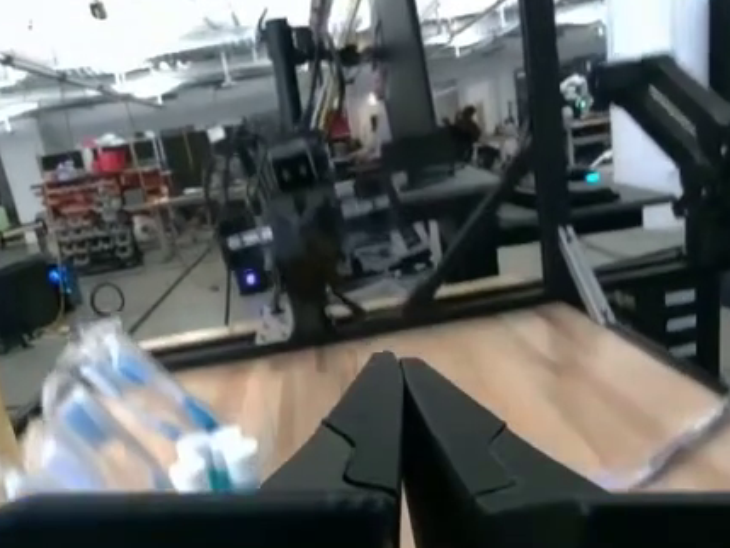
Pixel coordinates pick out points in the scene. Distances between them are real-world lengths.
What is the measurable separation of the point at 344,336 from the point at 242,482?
0.429 metres

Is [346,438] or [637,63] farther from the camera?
[637,63]

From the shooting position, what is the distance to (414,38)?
1.069 meters

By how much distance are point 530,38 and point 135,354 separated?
0.591m

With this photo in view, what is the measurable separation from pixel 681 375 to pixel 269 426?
411 millimetres

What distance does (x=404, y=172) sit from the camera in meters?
1.275

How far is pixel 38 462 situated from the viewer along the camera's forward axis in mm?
231

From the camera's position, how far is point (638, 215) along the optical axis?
105.2cm

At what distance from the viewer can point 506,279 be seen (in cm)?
85.5

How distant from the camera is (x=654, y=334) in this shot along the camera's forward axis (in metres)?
0.800

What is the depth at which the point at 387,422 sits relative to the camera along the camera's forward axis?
76 mm

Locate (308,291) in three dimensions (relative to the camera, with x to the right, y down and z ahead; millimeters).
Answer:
(-78, 25, 761)

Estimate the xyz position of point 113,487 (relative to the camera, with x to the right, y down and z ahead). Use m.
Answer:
(-0.119, 0.101, 0.254)

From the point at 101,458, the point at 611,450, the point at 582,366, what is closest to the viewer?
the point at 101,458

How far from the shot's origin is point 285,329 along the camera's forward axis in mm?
778

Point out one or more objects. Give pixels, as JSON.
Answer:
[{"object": "holder", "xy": [140, 421]}]

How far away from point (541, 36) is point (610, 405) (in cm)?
44.6

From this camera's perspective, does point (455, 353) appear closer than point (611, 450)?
No
